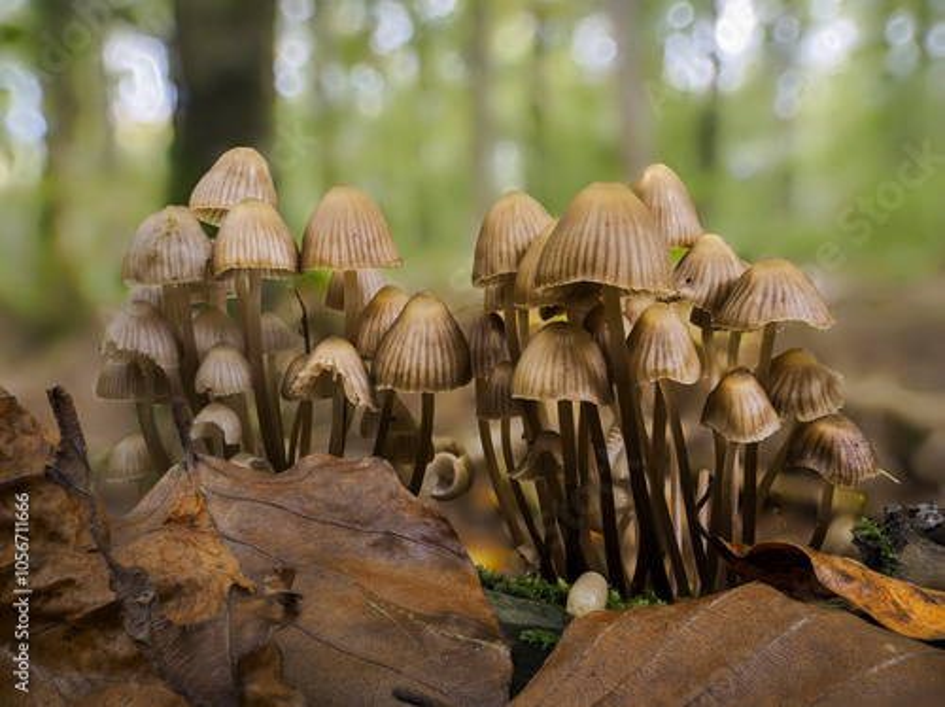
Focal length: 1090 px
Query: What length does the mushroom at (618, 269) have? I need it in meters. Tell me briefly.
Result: Best guess, 0.066m.
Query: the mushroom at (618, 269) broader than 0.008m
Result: yes
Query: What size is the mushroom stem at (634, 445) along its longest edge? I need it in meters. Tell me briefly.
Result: around 0.057m
